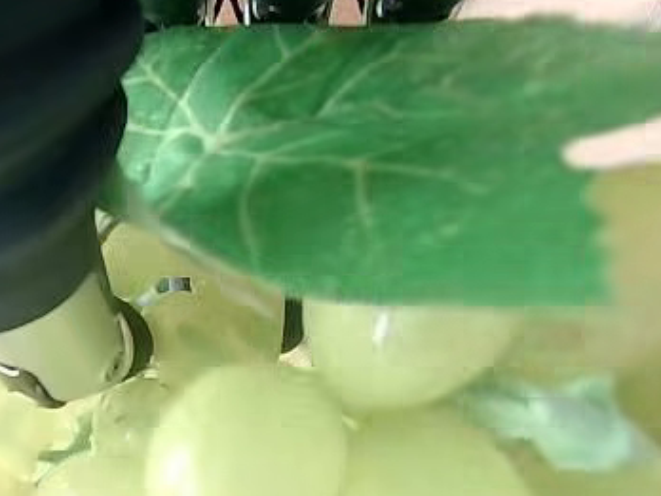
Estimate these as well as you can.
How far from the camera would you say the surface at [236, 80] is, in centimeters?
About 8.8 cm.
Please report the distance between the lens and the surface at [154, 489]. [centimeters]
Looks like 8.0 cm.
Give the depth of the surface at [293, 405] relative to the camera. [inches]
The camera is 3.4 in from the surface at [293, 405].
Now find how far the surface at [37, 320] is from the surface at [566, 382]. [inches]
2.9 in
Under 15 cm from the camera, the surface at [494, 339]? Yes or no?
Yes
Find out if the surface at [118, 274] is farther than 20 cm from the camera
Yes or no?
No
